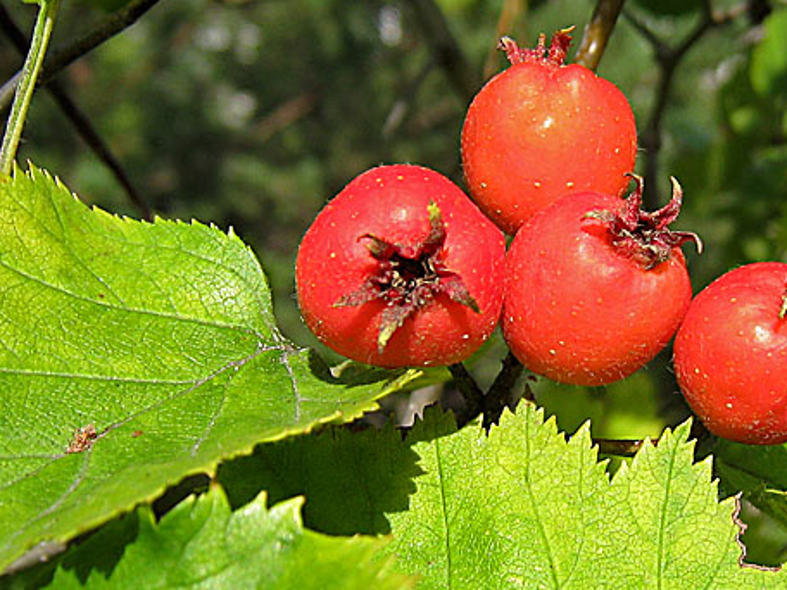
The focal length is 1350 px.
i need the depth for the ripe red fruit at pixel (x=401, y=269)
Somewhere near 3.3 in.
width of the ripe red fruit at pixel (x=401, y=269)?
0.5 in
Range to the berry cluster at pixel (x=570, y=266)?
Depth: 3.4 in.
